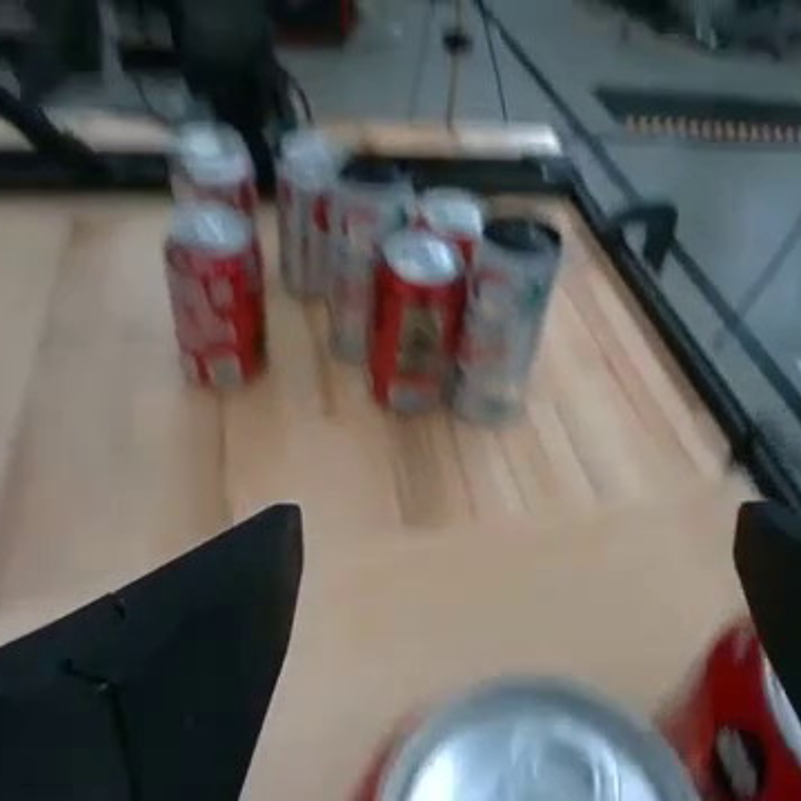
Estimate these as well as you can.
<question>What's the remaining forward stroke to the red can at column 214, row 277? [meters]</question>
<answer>0.375 m</answer>
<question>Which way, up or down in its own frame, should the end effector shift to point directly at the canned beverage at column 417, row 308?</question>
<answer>down</answer>
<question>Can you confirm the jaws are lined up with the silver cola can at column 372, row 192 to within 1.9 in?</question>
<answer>no</answer>
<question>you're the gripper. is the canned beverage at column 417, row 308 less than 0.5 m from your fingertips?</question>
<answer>yes</answer>
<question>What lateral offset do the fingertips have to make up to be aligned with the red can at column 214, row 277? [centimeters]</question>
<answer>left: 17.1 cm</answer>
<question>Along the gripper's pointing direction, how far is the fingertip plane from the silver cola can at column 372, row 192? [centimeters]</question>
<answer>41.0 cm</answer>
